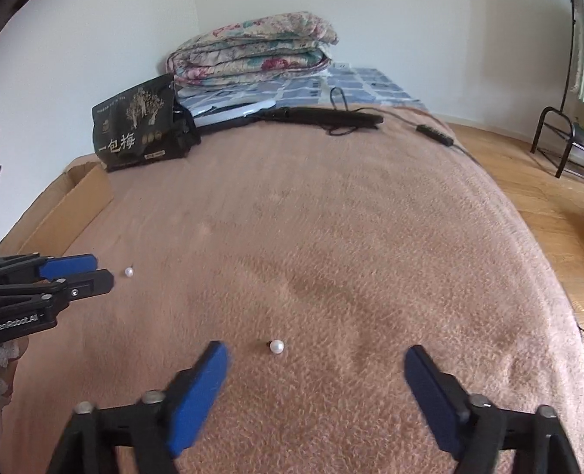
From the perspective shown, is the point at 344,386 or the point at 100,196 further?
the point at 100,196

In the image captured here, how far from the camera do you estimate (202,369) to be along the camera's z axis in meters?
0.083

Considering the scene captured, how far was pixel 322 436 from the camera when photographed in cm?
10.8

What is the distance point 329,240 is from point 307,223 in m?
0.030

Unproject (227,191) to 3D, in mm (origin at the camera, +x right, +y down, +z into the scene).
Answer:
(-73, -53, 294)

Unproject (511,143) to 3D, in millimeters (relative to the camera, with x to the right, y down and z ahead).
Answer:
(1439, -700, 1245)

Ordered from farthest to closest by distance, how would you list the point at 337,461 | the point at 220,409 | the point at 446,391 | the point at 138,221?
the point at 138,221 → the point at 220,409 → the point at 337,461 → the point at 446,391

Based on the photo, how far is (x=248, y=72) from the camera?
988 mm

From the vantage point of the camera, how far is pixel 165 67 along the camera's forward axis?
987mm

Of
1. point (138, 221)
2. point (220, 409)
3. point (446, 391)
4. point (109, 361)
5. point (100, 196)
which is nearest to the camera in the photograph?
point (446, 391)

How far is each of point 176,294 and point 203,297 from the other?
0.026 metres

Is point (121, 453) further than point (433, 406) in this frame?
Yes

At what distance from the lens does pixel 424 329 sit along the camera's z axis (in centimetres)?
14.6

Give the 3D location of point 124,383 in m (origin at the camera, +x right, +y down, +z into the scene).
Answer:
(-0.120, 0.096, 0.137)

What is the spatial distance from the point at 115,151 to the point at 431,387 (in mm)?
570

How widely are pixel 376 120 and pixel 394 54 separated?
1.294 m

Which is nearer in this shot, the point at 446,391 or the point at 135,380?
the point at 446,391

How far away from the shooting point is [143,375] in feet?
0.466

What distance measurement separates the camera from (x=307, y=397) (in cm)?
12.6

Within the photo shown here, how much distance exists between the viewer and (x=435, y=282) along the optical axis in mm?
171

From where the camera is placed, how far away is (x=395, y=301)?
0.538ft

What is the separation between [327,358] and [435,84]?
1.758 m

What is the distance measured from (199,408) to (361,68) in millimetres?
1597
